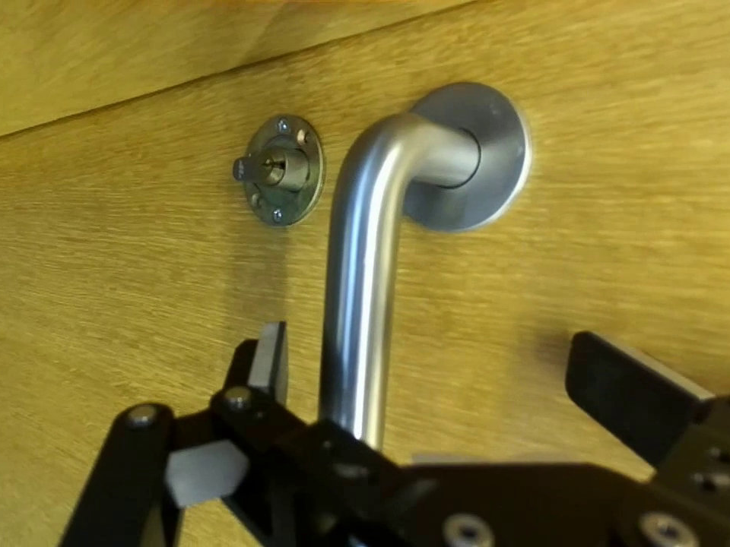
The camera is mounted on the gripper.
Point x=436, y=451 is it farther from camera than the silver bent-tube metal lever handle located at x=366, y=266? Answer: Yes.
